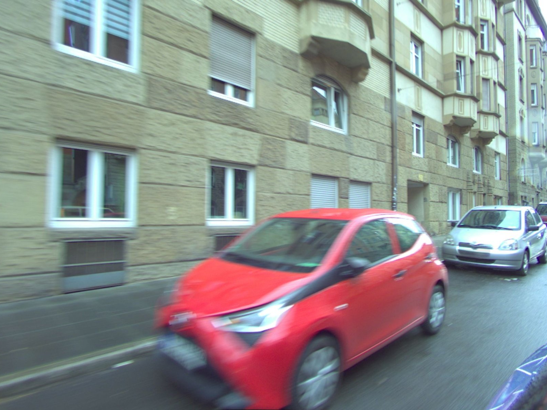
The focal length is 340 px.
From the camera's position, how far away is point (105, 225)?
5842mm

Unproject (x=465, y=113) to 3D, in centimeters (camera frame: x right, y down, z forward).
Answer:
(907, -417, 1656)

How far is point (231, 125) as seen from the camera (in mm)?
7598

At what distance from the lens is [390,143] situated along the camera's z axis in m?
12.8

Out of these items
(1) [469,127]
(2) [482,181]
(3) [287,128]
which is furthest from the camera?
(2) [482,181]

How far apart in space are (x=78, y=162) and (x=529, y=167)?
32999 mm

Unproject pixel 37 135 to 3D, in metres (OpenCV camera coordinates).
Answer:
(-3.62, -1.02, 4.99)

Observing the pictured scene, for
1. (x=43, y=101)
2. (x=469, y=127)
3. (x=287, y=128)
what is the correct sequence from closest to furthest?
(x=43, y=101) < (x=287, y=128) < (x=469, y=127)

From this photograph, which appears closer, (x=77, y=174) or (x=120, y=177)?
(x=120, y=177)

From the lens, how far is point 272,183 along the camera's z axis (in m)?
8.49

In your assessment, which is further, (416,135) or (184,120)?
(416,135)

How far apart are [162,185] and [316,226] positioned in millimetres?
3516

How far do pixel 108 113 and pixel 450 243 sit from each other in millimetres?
7949

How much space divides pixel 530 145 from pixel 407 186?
817 inches

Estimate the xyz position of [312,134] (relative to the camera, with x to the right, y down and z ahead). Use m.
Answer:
(1.09, -1.92, 9.59)

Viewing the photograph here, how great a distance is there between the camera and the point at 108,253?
5.80 metres

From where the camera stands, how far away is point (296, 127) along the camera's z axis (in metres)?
9.16

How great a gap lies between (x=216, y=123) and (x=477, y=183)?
17464mm

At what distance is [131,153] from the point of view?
6.18 m

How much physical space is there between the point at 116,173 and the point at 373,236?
206 inches

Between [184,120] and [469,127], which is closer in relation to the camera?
[184,120]

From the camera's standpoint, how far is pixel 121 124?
5880 millimetres

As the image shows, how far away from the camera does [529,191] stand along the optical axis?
93.2 ft
